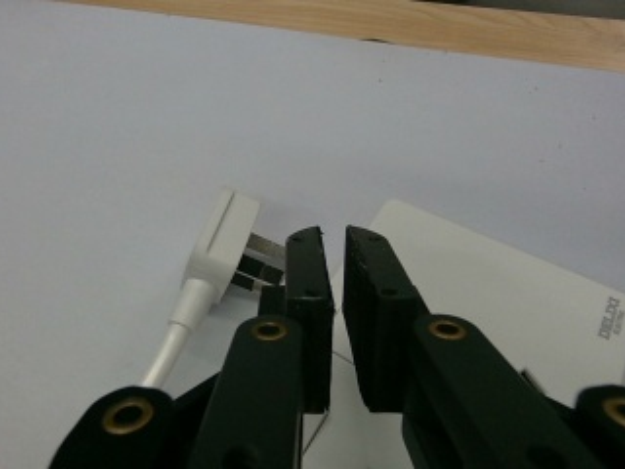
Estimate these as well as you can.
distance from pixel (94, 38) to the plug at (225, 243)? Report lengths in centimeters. 24.8 centimeters.
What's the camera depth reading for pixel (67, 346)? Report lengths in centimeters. 16.0 centimeters.
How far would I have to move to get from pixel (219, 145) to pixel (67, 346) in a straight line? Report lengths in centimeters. 11.9 centimeters.
